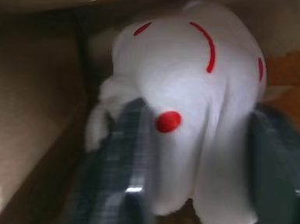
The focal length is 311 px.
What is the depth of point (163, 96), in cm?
8.4
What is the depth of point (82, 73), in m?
0.13
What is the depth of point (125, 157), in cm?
6.4
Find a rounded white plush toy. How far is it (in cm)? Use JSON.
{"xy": [187, 96], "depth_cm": 8.3}
